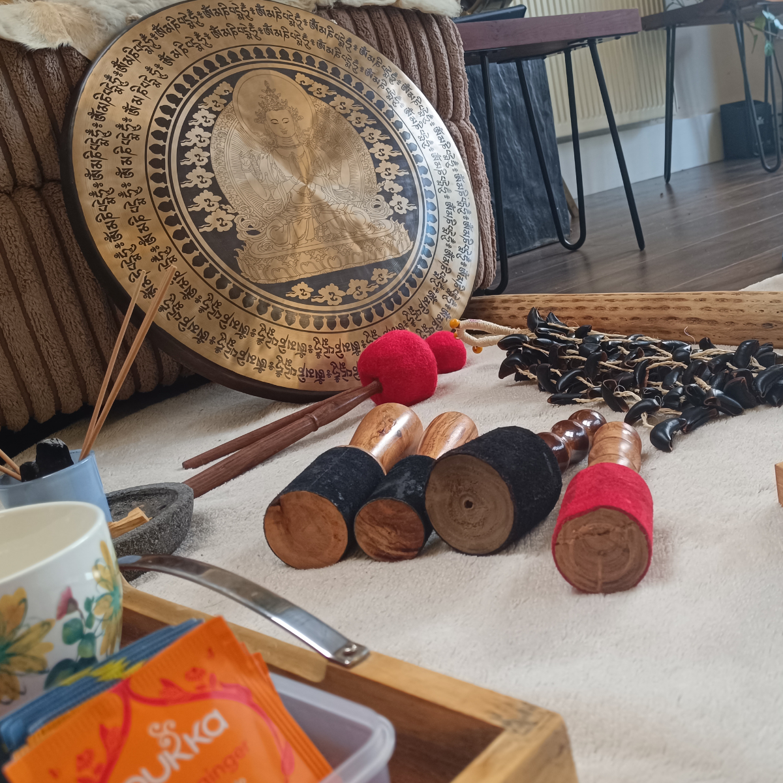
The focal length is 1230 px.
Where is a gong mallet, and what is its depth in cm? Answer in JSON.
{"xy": [380, 381], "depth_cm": 94.6}
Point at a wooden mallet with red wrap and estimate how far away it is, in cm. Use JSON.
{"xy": [606, 515], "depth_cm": 59.6}
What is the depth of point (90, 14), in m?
0.951
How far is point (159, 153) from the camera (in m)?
0.943
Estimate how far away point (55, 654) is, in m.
0.390
